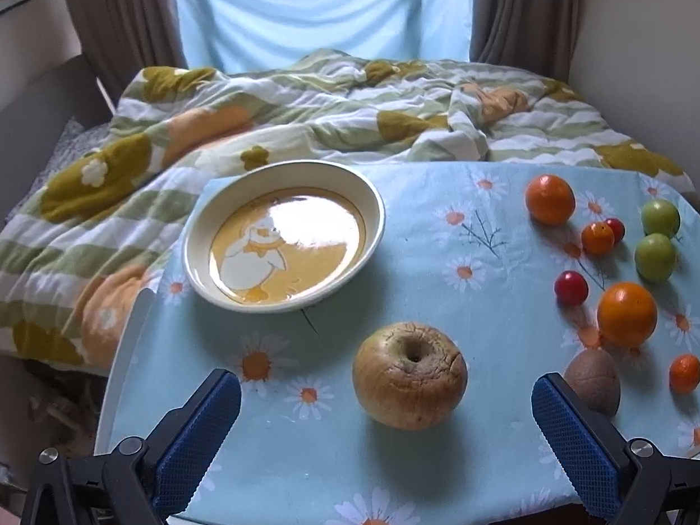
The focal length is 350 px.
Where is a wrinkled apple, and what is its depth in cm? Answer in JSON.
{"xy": [409, 374], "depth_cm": 19.0}
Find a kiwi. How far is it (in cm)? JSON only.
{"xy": [594, 380], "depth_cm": 20.7}
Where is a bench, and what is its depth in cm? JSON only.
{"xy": [301, 470], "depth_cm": 20.6}
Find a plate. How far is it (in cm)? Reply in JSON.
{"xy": [197, 262], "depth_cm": 29.5}
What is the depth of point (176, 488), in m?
0.06
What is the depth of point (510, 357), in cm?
25.9
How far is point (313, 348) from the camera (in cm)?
26.8
